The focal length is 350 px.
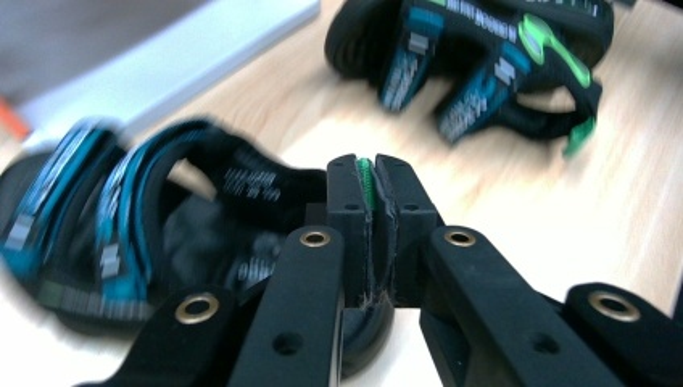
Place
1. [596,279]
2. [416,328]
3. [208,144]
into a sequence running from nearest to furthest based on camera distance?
[208,144]
[416,328]
[596,279]

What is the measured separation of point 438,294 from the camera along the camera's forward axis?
7.5cm

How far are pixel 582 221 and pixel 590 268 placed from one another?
3.1 centimetres

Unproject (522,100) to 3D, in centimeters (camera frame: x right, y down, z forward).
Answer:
(13.8, -7.1, 26.5)

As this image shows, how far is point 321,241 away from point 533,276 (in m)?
0.17

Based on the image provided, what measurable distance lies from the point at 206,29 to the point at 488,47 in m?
0.20

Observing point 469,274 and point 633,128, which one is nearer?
point 469,274

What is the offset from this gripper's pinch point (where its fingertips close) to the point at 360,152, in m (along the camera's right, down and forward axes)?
(0.007, -0.022, 0.121)

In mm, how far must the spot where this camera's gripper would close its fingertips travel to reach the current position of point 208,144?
70

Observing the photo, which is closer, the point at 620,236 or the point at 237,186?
the point at 237,186

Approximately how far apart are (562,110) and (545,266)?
10.8 centimetres

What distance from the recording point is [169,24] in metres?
0.26

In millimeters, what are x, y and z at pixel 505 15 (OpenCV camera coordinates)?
(94, -103, 199)

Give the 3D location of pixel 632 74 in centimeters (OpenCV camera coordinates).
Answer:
(24.6, -10.1, 29.4)

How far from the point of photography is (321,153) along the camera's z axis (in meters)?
0.23

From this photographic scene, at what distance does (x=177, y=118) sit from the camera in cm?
23.0

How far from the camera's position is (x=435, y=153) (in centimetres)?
23.3

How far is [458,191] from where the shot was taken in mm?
220

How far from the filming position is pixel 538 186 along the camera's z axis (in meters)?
0.23

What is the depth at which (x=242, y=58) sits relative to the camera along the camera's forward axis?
0.26 meters

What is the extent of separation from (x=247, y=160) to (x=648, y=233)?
9.58 inches

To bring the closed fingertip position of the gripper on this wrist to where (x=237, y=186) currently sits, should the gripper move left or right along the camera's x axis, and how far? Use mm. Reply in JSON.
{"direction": "left", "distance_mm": 50}

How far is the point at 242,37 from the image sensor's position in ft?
0.85

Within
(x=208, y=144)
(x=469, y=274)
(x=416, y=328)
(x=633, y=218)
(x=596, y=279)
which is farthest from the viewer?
(x=633, y=218)

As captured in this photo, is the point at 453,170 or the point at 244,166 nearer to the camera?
the point at 244,166

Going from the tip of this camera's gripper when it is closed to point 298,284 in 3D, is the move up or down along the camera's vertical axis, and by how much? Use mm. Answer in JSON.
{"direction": "down", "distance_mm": 21}

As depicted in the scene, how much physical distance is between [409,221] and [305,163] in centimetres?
14.4
